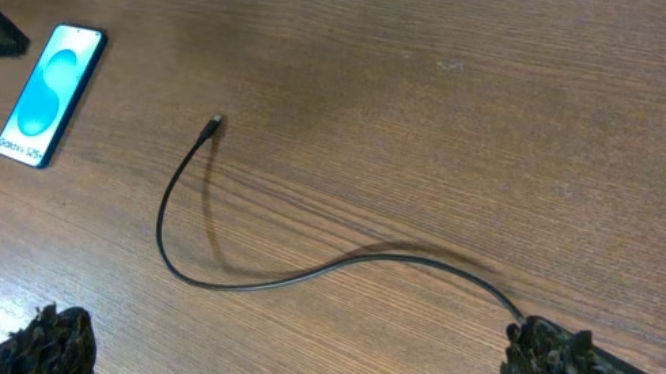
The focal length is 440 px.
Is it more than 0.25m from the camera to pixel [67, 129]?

yes

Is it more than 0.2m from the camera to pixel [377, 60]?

yes

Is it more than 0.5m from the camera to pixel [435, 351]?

no

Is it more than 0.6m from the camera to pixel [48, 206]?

no

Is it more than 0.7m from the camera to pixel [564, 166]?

no

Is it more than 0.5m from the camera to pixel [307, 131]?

no

